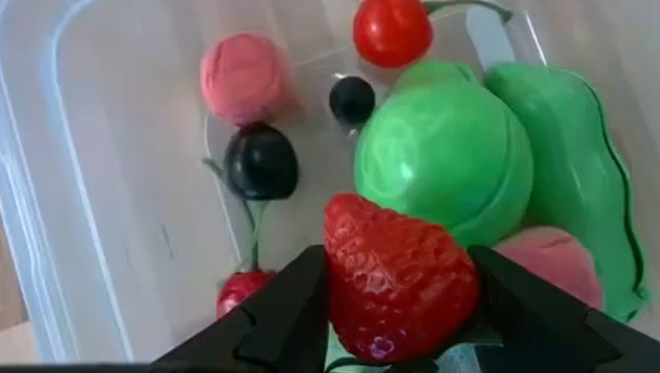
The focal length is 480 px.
[request] If you stretched a string from the point at x=481, y=79 straight to the red strawberry @ x=396, y=278, how long would it be in m?
[reply] About 0.102m.
[request] Quick one: depth of the red strawberry @ x=396, y=278 in m?
[reply] About 0.085m.
[request] Please report the distance between the lens and the point at x=159, y=201. Measure in m.
[reply] About 0.173m from the camera.
[request] need distance the point at x=656, y=320 to the point at x=187, y=245
Measure in m.
[reply] Close to 0.162m.
[request] depth from camera for the point at x=481, y=79
Measure in m.
[reply] Roughly 0.162m.
[request] Distance from camera to the point at x=63, y=260: does it exceed 0.1m? (Y/N)
[reply] Y
[request] the depth at the point at x=542, y=45 in m?
[reply] Its depth is about 0.160m.
